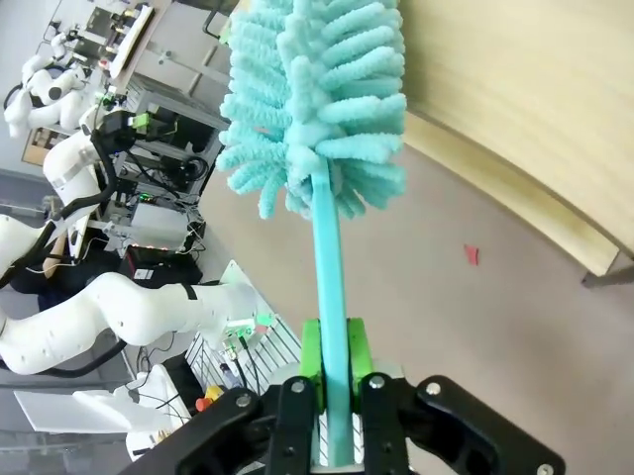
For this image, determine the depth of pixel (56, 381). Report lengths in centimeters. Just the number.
279.3

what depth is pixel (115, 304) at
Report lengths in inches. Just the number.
24.4

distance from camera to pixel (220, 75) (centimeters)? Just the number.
202.0

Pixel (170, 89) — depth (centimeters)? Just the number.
244.6

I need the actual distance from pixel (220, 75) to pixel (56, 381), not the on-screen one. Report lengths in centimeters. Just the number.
332.9

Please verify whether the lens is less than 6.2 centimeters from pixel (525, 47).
No

